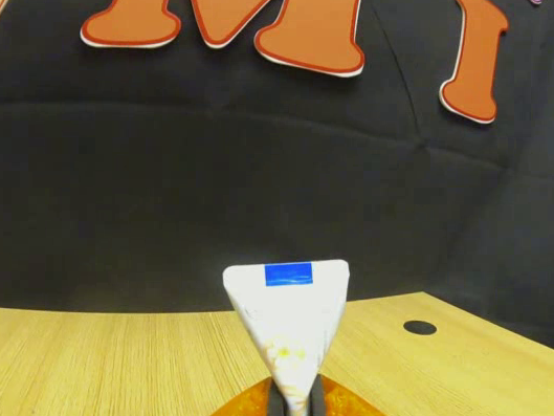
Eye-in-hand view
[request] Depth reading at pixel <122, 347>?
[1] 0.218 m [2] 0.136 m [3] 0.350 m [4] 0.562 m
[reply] 3
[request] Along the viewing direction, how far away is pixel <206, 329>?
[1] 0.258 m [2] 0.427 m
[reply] 2
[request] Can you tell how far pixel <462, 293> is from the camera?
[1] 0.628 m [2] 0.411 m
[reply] 1
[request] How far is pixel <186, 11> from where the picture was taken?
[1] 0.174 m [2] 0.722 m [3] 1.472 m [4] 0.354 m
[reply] 4
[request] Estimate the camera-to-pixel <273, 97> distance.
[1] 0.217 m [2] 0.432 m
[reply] 2
